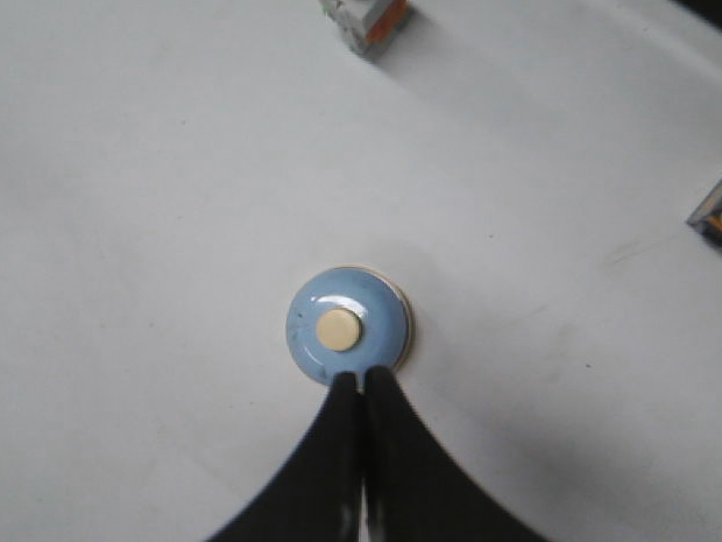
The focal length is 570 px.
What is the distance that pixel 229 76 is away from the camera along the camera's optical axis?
1.032 ft

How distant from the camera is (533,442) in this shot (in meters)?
0.286

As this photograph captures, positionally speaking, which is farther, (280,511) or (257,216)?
(257,216)

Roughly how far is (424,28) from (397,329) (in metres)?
0.163

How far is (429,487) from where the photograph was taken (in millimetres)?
74

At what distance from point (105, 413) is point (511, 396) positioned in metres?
0.210

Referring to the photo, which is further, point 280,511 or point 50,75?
point 50,75

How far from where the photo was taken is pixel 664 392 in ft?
0.930

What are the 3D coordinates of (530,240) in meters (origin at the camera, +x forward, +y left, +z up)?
(0.294, -0.087, 0.016)

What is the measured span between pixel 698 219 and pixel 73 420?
0.331 metres

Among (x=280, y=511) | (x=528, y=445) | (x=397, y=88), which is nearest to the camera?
(x=280, y=511)

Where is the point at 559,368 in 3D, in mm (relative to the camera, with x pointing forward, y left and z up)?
(288, -99, -49)

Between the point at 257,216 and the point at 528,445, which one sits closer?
the point at 528,445

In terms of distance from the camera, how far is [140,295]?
30.9 centimetres

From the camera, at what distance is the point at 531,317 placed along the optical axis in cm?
29.1

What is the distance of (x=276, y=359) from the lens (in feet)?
0.985

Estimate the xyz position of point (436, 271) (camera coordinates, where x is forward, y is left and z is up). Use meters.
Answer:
(0.297, -0.039, 0.000)

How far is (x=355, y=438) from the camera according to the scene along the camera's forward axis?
89mm

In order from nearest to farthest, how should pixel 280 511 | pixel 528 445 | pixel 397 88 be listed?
pixel 280 511 → pixel 528 445 → pixel 397 88

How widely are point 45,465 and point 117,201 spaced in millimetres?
144

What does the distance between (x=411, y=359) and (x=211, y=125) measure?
16.6 cm

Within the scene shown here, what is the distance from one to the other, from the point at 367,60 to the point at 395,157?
5.6 centimetres

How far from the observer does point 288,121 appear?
310 millimetres
